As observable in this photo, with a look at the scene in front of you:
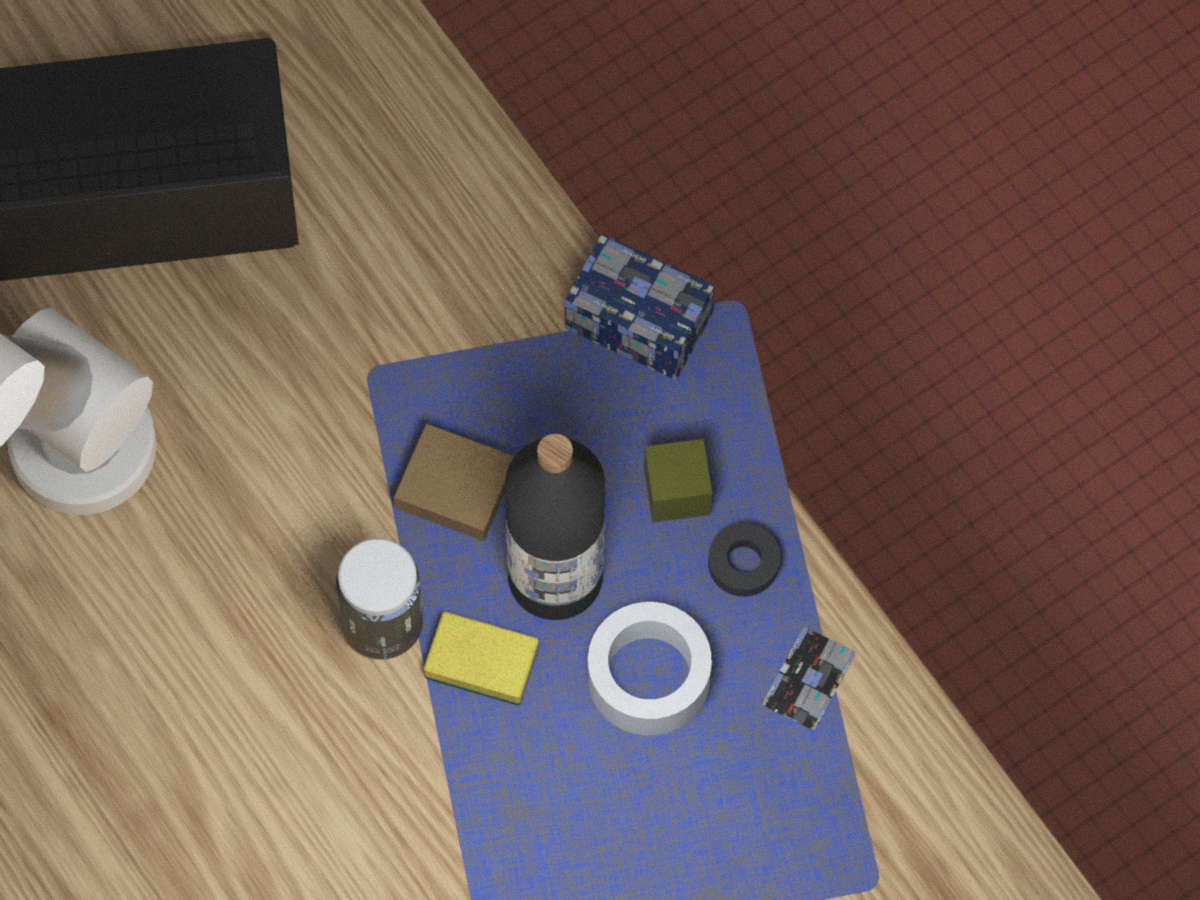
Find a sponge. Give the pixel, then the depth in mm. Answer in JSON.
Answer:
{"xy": [481, 658], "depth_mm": 4165}

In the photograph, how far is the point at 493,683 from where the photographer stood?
4156mm

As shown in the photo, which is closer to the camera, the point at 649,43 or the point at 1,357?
the point at 1,357

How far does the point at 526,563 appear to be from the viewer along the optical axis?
4.09 metres

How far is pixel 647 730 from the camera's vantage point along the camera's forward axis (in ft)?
13.63

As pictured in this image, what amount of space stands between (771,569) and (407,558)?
35.0cm

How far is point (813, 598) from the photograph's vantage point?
4.22 meters

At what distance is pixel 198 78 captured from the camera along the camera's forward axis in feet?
14.43

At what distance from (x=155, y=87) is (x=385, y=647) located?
624mm

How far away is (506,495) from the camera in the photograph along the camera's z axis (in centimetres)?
400.5

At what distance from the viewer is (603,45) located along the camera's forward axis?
5.12 meters

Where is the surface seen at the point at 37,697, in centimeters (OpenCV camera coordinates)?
(-51.4, 22.6, 417.6)

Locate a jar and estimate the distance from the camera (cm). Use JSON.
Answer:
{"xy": [379, 599], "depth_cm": 407.6}

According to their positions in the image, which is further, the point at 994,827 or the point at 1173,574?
the point at 1173,574

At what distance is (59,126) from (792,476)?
0.97 m

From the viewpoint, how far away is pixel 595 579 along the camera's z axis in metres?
4.16

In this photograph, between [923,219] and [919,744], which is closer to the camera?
[919,744]

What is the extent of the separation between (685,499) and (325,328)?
39.1cm

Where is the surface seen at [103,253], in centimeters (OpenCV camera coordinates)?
(-46.6, -18.4, 428.8)
